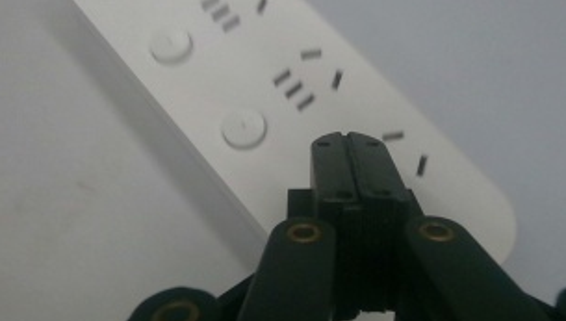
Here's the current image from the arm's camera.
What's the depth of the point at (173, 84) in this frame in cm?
14.2
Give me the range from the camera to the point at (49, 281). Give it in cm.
15.1
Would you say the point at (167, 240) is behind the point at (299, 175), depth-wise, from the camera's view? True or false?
true
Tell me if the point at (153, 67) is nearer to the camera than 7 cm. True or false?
false
